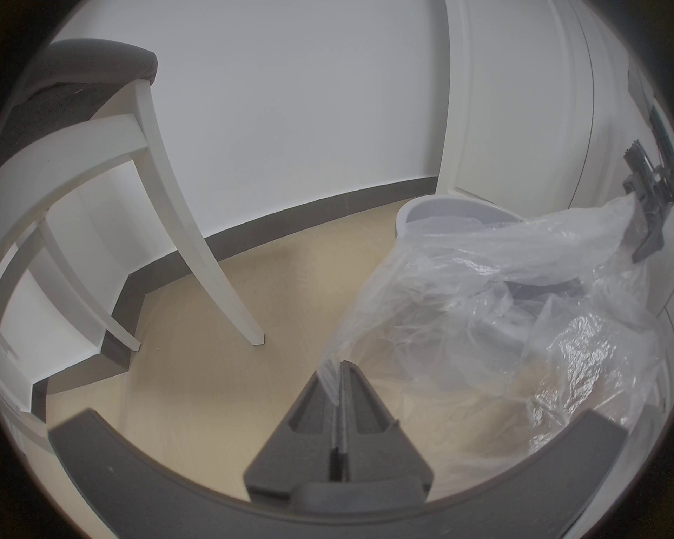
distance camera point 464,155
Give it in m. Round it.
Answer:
0.40 m or so.
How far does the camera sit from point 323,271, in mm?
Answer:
It's 469 mm away.
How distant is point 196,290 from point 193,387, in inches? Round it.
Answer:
approx 11 in
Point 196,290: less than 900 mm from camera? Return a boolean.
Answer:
True
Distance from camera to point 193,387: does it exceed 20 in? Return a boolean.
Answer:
False
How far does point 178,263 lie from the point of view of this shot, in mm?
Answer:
460 mm, roughly.
